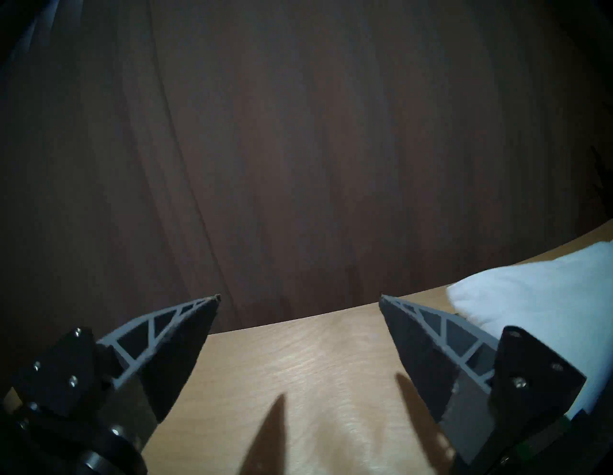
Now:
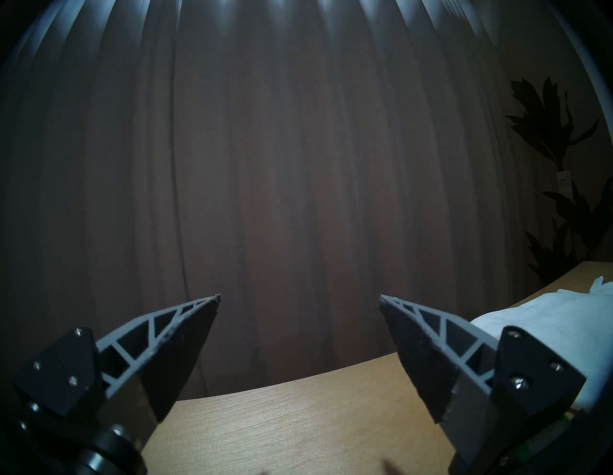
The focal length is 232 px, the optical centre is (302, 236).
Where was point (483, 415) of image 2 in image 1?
on the gripper
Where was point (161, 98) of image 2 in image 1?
[141, 41]
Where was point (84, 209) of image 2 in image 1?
[100, 169]
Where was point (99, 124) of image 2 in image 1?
[93, 87]
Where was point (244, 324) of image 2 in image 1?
[263, 256]
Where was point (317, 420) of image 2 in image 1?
[215, 387]
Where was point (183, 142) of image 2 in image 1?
[169, 78]
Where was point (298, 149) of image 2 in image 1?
[293, 51]
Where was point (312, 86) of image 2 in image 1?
out of view
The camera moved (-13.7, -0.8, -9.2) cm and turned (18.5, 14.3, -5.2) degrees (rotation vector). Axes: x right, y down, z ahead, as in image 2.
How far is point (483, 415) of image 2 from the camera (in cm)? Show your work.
Match in image 1: it moves with the camera, so can't triangulate
Depth ≈ 4.7 cm
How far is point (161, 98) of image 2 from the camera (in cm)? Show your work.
Match in image 1: (141, 41)
Lens distortion: too large to triangulate
Depth ≈ 71.2 cm
